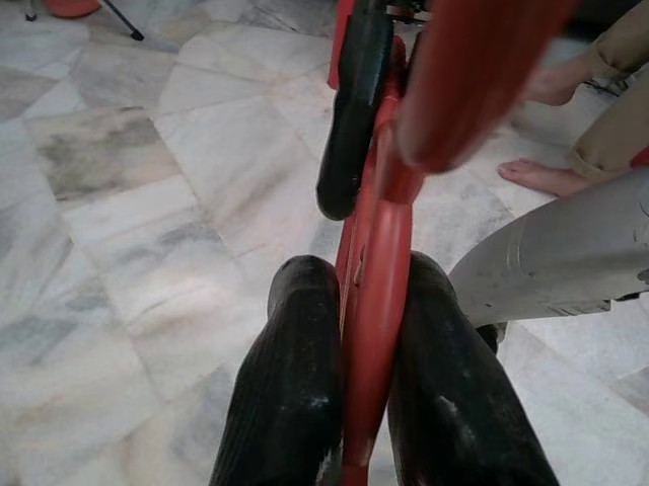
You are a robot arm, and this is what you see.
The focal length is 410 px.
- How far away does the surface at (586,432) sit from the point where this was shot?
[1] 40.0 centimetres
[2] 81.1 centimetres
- 2
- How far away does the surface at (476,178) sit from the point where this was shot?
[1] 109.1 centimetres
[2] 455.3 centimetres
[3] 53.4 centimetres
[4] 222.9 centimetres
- 1
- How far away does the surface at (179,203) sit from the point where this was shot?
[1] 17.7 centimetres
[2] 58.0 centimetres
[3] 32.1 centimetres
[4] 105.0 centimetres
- 4
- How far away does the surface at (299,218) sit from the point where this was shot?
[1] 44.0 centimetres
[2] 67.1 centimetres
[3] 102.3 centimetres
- 3
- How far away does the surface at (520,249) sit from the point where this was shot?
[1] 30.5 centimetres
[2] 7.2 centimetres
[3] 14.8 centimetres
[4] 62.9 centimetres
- 1
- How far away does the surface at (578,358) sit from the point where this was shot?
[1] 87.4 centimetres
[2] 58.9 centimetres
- 1
